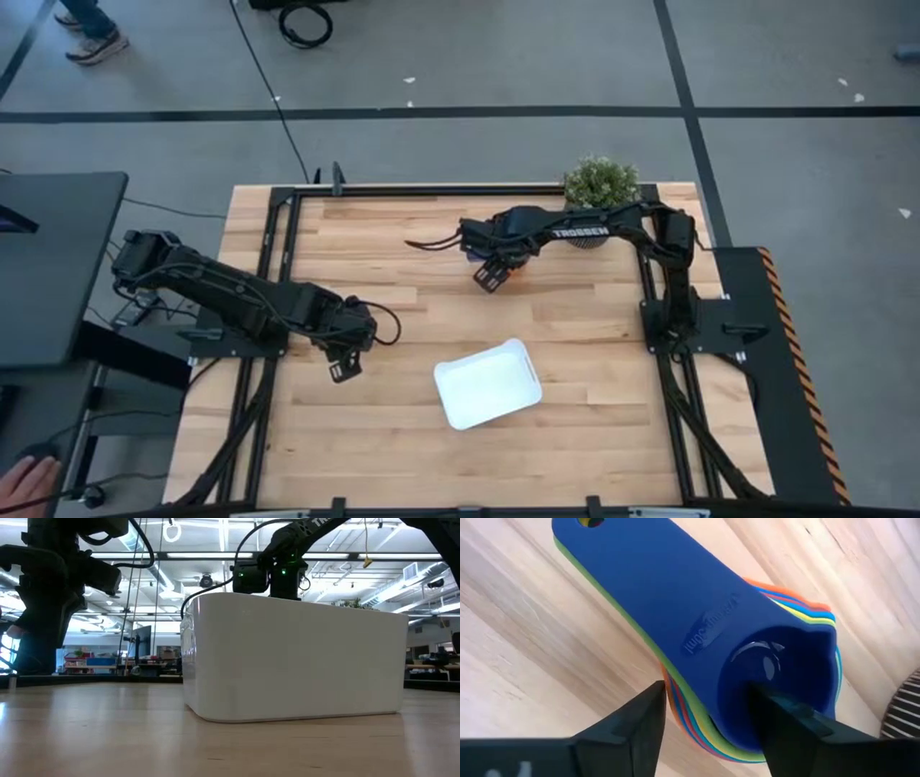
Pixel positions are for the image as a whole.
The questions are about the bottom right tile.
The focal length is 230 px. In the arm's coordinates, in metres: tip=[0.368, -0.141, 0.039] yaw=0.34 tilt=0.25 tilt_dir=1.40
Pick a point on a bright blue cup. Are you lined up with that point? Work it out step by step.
Bright blue cup: pixel (697, 619)
Spot straight below the gripper: (696, 668)
Gap right in the picture ≈ -0.012 m
Gap up in the picture ≈ 0.033 m
Picture right, in the arm's axes = (cos(yaw), sin(yaw)) = (cos(0.34), sin(0.34)) = (0.943, 0.333)
Picture up, in the arm's axes = (-sin(yaw), cos(yaw)) = (-0.333, 0.943)
Move = gap right × picture right + gap up × picture up = -0.012 × (0.943, 0.333) + 0.033 × (-0.333, 0.943) = (-0.022, 0.027) m
Target = tip + move = (0.368, -0.141) + (-0.022, 0.027) = (0.346, -0.114) m
Distance to move = √((-0.022)² + 0.027²) = 0.035 m
Lined up (within 0.02 m)? 0.035 ≥ 0.02, so no
